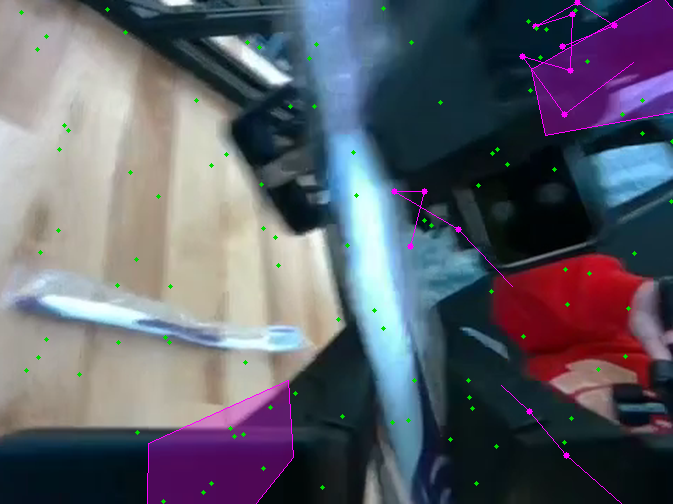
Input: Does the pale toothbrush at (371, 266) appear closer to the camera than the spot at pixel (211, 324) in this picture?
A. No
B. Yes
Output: B.
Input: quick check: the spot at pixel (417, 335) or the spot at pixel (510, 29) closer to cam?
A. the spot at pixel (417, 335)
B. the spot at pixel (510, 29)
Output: A.
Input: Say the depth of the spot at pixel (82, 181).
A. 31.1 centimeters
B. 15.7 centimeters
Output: A.
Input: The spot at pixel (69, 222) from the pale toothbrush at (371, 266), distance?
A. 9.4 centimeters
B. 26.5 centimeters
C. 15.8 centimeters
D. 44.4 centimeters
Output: B.
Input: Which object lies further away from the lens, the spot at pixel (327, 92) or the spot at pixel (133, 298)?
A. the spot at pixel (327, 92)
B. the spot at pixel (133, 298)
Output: B.
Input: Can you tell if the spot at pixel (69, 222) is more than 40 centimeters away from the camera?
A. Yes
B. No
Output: B.
